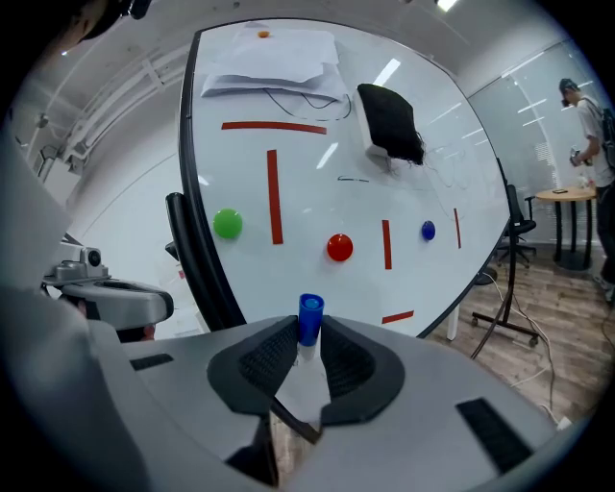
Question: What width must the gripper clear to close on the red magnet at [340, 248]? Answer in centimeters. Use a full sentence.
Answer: The red magnet at [340, 248] is roughly 3.1 cm across.

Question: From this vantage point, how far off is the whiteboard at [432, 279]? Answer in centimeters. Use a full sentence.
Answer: In this image, the depth of the whiteboard at [432, 279] is roughly 19.6 cm.

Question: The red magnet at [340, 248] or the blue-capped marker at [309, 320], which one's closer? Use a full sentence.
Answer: In the depth comparison of the blue-capped marker at [309, 320] and the red magnet at [340, 248], the closer one is the blue-capped marker.

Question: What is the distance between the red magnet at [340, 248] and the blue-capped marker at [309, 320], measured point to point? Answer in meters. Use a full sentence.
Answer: In the real scene, the red magnet at [340, 248] and the blue-capped marker at [309, 320] are separated by 0.083 m, point to point.

